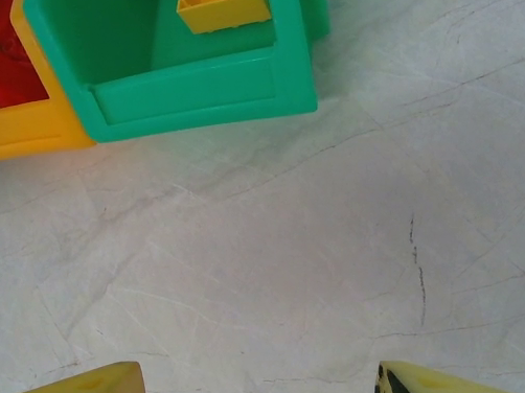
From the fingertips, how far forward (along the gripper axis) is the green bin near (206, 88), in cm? Only counting the approach direction, the green bin near (206, 88) is forward of the fingertip plane by 12.1cm.
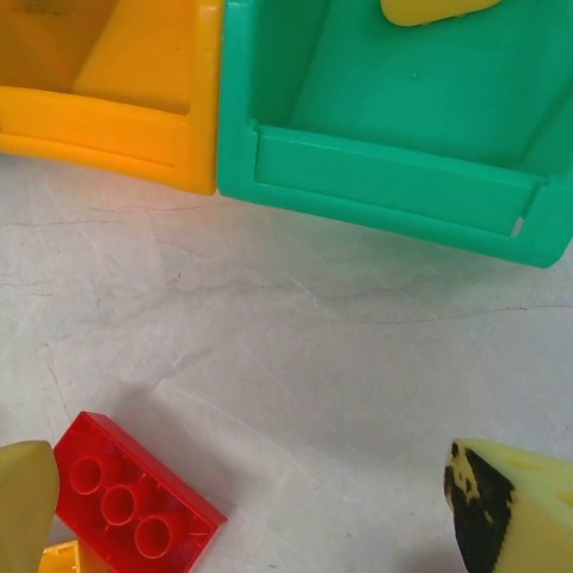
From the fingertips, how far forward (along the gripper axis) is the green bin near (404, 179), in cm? Only counting the approach direction, the green bin near (404, 179) is forward of the fingertip plane by 8.9cm.
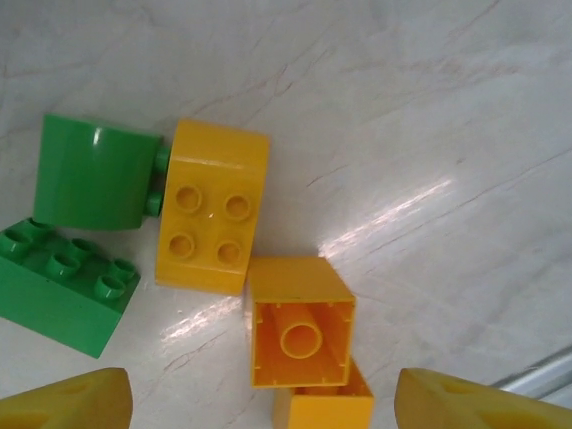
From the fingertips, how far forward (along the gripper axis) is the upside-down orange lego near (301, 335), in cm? Only counting the approach direction, the upside-down orange lego near (301, 335) is forward of the fingertip plane by 3.6cm.
